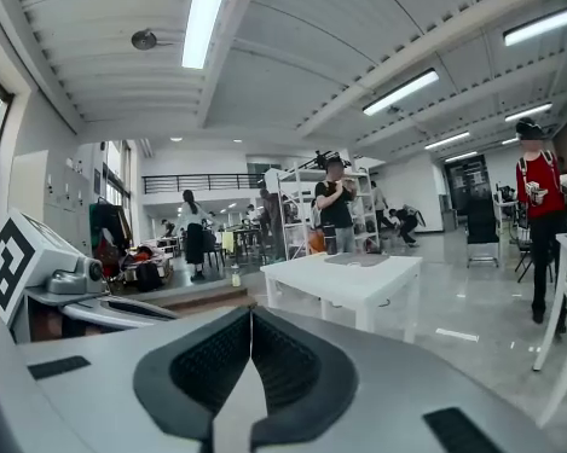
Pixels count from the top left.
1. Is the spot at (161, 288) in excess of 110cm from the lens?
Yes.
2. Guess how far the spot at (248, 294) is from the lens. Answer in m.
2.654m.
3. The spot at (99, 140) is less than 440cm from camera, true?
Yes.
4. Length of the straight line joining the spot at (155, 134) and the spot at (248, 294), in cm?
290.8cm.
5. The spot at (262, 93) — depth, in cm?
230.8cm.
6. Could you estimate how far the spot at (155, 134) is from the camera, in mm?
2237mm.
